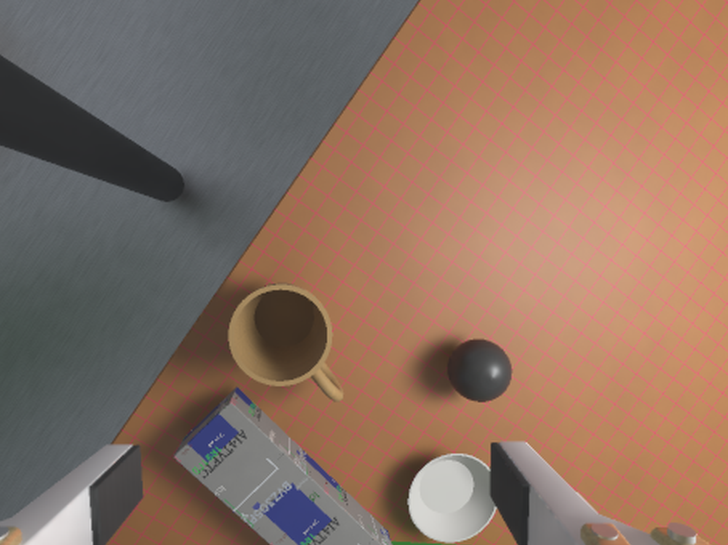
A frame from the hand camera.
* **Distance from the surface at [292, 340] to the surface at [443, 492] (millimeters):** 211 millimetres
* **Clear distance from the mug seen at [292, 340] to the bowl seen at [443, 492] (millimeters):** 111 millimetres
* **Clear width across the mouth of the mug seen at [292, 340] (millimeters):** 68 millimetres
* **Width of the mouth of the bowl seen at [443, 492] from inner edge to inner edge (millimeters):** 84 millimetres
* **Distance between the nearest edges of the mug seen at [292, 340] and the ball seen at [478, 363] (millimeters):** 100 millimetres
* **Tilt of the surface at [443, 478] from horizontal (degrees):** 0°
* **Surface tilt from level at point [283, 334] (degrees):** 0°
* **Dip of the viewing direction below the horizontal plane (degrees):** 81°
